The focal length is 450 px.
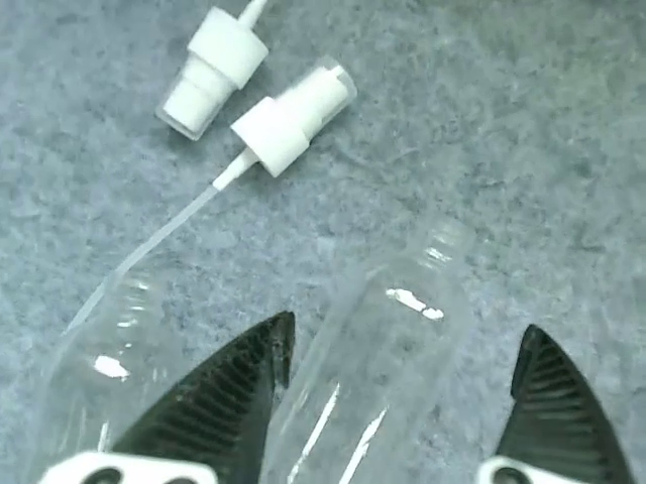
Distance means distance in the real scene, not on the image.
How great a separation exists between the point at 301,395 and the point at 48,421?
0.308 ft

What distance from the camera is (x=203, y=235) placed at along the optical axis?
0.168m

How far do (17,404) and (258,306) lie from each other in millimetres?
97

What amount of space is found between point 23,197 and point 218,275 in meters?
0.080

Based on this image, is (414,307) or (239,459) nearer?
(239,459)

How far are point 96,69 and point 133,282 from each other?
0.268 feet

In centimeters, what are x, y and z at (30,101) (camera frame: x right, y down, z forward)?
(-11.5, -5.3, 17.2)

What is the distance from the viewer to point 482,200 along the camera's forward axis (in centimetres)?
16.4

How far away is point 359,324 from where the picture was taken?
0.164 m

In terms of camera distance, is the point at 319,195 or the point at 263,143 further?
the point at 319,195

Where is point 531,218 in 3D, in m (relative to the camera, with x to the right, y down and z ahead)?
(0.070, -0.009, 0.163)

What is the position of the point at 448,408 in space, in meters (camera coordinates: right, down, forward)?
(0.040, 0.059, 0.162)

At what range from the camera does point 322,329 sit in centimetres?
16.4

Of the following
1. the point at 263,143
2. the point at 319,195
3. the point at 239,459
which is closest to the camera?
the point at 239,459

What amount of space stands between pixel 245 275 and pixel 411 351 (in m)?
0.066

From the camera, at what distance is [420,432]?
0.162m

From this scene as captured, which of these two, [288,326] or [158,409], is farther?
[288,326]

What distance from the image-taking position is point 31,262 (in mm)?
170

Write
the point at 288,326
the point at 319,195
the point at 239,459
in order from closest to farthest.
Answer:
the point at 239,459, the point at 288,326, the point at 319,195

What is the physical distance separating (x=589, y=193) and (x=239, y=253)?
0.128m

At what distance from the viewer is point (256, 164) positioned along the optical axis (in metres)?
0.168

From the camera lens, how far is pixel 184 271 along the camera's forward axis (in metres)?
0.167

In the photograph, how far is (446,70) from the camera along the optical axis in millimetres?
167
